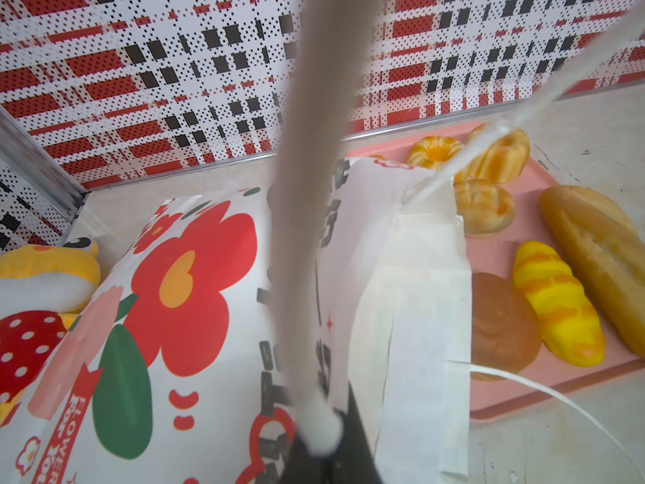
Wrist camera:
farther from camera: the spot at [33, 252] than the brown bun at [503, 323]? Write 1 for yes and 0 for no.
1

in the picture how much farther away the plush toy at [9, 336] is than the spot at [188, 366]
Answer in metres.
Roughly 0.153 metres.

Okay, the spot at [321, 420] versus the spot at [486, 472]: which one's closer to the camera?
The spot at [321, 420].

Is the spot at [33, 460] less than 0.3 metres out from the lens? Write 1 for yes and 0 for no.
1

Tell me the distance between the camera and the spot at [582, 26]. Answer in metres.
Roughly 0.478 metres.

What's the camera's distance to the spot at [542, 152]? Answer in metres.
Roughly 0.429 metres.

